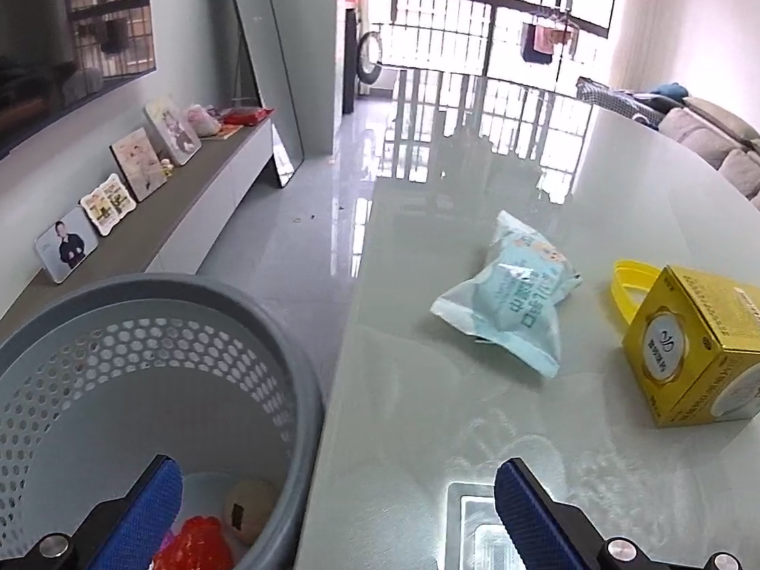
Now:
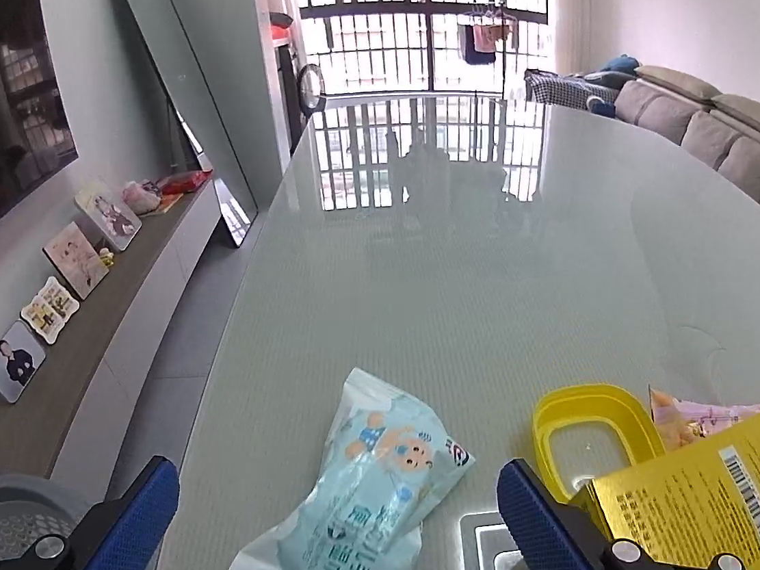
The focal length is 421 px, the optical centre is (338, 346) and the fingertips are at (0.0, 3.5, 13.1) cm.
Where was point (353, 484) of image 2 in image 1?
[524, 258]
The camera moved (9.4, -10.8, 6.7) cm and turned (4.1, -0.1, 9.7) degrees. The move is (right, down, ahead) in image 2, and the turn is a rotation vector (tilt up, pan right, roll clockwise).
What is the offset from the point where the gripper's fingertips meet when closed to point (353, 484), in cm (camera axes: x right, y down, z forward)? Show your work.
Match in image 1: (524, 258)
Lens distortion: too large to triangulate
Estimated depth ≈ 16.0 cm
Right of the camera ≈ 0.6 cm
Down from the camera ≈ 5.5 cm
Offset = (right, down, depth) - fingertips = (0.6, 5.5, 16.0) - (0.0, 3.5, 13.1) = (0.6, 2.0, 2.9) cm
Would the fingertips close on that exact spot? no
